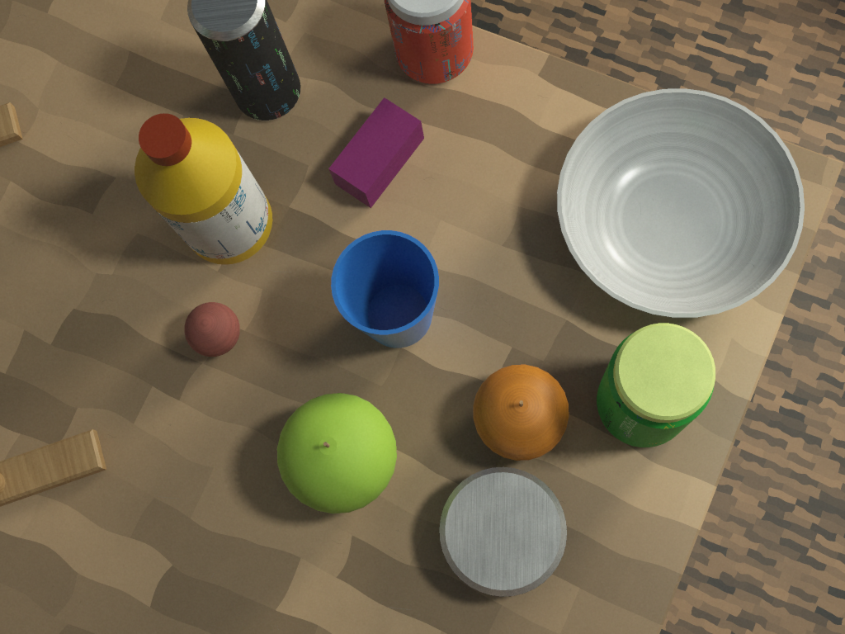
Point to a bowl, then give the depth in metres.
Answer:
(681, 203), 0.781 metres

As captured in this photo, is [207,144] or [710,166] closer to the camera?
[207,144]

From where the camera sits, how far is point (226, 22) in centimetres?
70.1

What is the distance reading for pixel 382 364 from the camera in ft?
2.536

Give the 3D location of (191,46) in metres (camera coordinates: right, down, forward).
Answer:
(-0.186, -0.217, 0.850)

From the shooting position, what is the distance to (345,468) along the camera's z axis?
0.684 metres

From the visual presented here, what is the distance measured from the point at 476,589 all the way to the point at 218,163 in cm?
32.6

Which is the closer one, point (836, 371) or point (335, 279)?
point (335, 279)

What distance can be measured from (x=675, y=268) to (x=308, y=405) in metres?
0.284

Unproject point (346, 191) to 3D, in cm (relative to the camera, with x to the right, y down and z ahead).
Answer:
(-5.7, -9.6, 80.5)

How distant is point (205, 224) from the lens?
0.716 meters

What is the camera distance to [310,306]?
2.586ft

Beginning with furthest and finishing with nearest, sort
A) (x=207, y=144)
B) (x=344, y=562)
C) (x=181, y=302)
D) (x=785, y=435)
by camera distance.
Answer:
(x=785, y=435) > (x=181, y=302) > (x=344, y=562) > (x=207, y=144)

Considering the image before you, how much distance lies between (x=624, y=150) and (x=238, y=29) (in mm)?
291

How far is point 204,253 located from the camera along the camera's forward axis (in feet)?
2.563

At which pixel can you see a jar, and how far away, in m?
(655,385), 0.637 m

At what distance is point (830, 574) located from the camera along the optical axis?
5.155 ft

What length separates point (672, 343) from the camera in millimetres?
642

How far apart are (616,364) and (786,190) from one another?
0.686 feet
